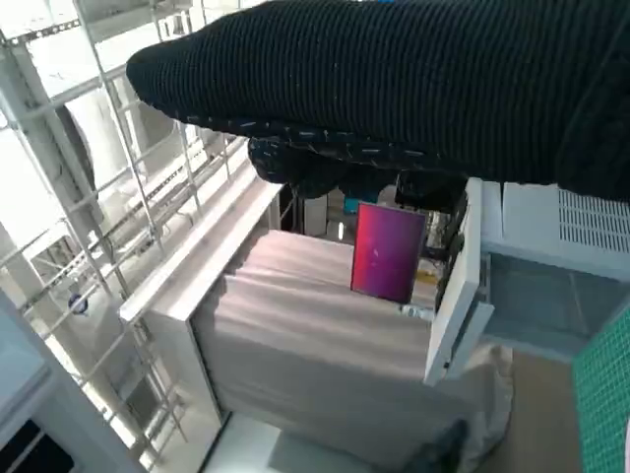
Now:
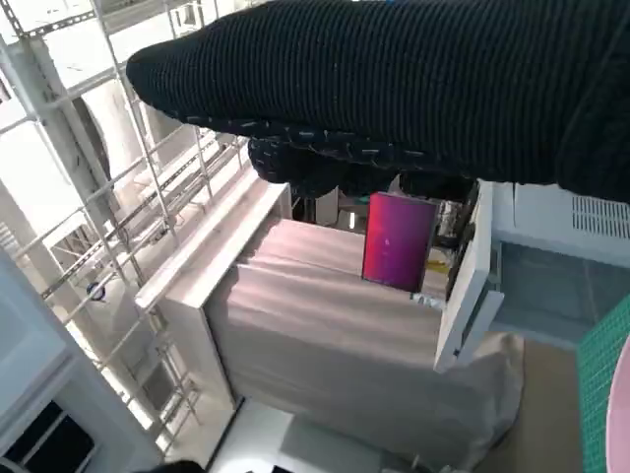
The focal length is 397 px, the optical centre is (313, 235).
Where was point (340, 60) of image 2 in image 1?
moved
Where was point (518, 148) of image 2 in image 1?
on the gripper
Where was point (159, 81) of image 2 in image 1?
on the gripper
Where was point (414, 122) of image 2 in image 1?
on the gripper
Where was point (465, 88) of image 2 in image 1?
on the gripper
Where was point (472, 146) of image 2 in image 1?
on the gripper
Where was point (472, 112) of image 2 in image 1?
on the gripper
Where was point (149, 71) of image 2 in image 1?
on the gripper
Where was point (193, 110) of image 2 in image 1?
on the gripper
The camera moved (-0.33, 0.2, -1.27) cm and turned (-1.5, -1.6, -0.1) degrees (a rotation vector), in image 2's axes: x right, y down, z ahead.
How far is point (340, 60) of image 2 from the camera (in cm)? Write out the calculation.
In image 1: it moved, so can't triangulate
Depth by eye ≈ 6.5 cm
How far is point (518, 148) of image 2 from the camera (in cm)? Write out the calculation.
In image 1: it moves with the camera, so can't triangulate
Depth by eye ≈ 6.0 cm
